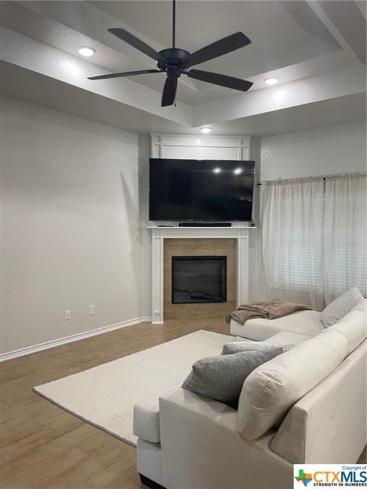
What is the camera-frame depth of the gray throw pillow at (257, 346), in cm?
201.8
